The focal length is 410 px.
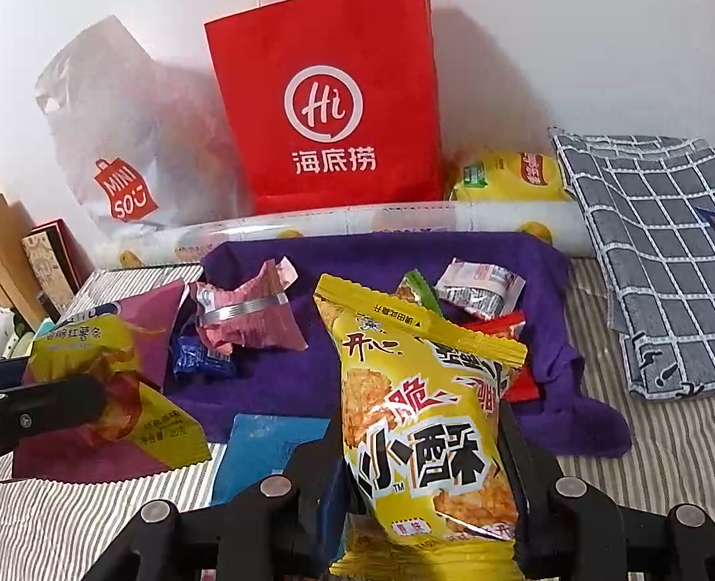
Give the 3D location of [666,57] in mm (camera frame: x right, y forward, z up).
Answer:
(370, 335, 304)

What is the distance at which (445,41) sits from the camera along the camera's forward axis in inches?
16.11

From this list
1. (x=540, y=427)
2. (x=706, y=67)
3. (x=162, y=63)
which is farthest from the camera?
(x=162, y=63)

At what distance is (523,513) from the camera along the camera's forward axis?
63mm

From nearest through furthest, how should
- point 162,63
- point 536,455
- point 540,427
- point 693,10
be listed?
1. point 536,455
2. point 540,427
3. point 693,10
4. point 162,63

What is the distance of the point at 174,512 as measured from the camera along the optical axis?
0.067 meters

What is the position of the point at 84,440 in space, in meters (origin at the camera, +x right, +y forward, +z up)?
(-0.114, 0.130, -0.058)

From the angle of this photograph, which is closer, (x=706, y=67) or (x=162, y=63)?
(x=706, y=67)

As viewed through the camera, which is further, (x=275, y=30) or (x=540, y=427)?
(x=275, y=30)

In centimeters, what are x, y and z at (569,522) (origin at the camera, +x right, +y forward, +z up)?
(3.7, 5.8, -4.3)

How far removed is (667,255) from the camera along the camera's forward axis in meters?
0.290

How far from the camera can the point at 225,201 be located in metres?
0.494

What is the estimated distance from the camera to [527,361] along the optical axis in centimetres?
27.1

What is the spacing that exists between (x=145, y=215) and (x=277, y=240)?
0.207 m

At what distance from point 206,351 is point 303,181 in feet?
0.735

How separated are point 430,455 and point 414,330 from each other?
0.126 ft

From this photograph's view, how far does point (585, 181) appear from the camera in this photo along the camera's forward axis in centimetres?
32.1

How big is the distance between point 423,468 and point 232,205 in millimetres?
486

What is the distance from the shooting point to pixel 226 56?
1.180 feet

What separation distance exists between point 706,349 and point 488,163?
31.9cm

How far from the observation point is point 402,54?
0.326m

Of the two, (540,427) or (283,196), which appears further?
(283,196)
